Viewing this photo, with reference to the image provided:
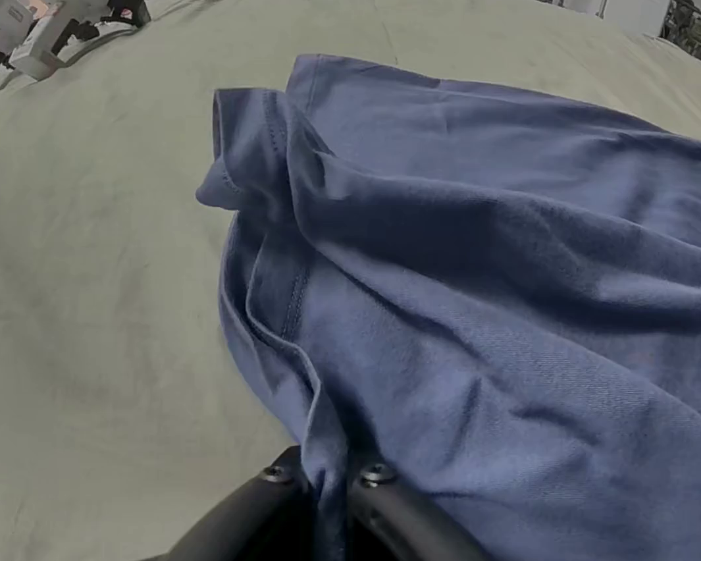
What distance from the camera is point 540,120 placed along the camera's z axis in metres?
0.209

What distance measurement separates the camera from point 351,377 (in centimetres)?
11.1

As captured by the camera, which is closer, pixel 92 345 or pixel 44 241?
pixel 92 345

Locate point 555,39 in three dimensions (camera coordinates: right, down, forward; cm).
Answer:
(27.7, -32.2, 38.4)

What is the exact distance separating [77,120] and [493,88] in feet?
1.051

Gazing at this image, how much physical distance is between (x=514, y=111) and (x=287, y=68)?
0.559 ft

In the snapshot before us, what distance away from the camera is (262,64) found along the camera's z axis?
266 millimetres

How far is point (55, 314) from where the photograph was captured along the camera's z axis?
0.123 metres

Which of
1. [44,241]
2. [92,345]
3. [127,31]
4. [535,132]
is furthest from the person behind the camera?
[127,31]

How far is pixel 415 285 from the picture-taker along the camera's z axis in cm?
12.6

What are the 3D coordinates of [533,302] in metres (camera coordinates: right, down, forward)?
(0.067, 0.008, 0.127)

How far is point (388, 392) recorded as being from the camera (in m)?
0.108

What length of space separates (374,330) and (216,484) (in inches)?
2.67

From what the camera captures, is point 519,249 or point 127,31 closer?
point 519,249

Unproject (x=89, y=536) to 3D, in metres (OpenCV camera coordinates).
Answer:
(-0.079, 0.078, 0.076)

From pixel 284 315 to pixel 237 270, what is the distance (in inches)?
1.04

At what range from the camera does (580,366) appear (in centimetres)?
10.3

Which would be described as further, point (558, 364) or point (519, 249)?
point (519, 249)

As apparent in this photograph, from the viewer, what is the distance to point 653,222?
0.510ft

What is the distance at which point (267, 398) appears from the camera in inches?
4.22

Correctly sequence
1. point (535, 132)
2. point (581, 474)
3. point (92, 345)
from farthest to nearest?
1. point (535, 132)
2. point (92, 345)
3. point (581, 474)

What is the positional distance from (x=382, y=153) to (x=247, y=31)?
0.284 meters

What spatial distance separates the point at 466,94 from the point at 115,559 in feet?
0.951
